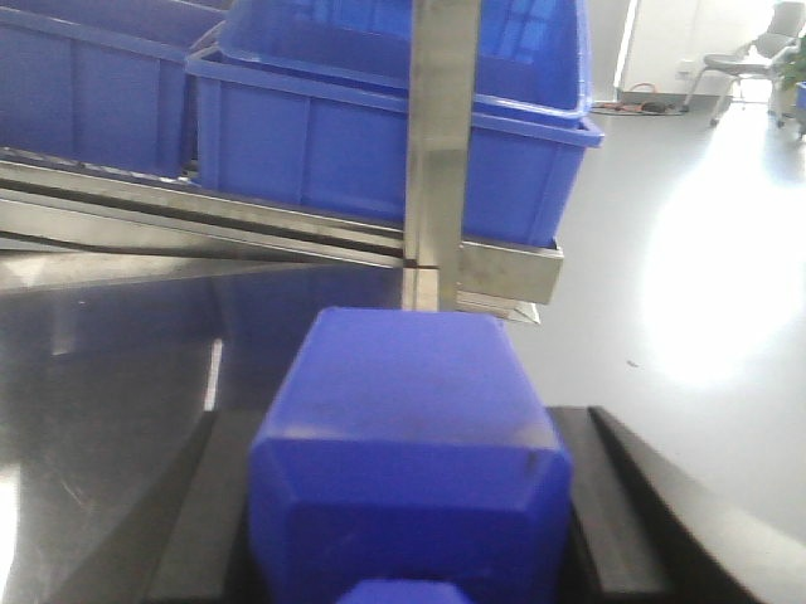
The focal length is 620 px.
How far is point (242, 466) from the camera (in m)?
0.090
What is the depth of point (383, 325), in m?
0.113
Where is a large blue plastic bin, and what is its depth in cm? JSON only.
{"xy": [409, 458], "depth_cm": 7.5}
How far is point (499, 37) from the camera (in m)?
0.980
